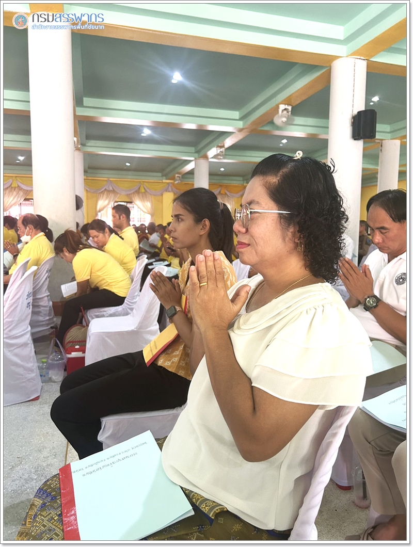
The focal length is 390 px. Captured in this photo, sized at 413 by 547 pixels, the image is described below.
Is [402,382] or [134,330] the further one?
[134,330]

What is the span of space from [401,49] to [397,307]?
381 centimetres

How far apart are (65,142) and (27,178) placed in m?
1.49

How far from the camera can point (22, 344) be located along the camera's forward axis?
7.61 ft

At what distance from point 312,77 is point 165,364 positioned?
451cm

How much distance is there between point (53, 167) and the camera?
10.2ft

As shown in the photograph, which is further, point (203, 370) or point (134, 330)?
point (134, 330)

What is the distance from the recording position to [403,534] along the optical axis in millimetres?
1000

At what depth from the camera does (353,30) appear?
12.6ft

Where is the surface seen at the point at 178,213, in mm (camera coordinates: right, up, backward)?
(-123, 265, -1731)

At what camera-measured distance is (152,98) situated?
6.50 meters

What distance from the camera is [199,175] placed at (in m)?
10.2

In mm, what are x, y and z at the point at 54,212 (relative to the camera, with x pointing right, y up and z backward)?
(-1293, 516, -3316)

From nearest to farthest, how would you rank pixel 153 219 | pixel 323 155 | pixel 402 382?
1. pixel 402 382
2. pixel 323 155
3. pixel 153 219

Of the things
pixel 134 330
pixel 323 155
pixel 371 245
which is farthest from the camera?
pixel 323 155

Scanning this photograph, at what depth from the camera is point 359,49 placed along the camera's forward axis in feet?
12.8

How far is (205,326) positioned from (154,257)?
18.3ft

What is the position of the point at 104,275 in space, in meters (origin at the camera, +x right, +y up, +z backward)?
(-0.90, -0.02, -3.44)

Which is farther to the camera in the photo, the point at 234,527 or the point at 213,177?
the point at 213,177

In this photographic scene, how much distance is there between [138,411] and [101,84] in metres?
5.63

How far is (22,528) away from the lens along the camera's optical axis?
855 mm

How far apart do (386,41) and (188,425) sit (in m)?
4.18

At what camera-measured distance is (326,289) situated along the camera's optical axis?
2.67 ft
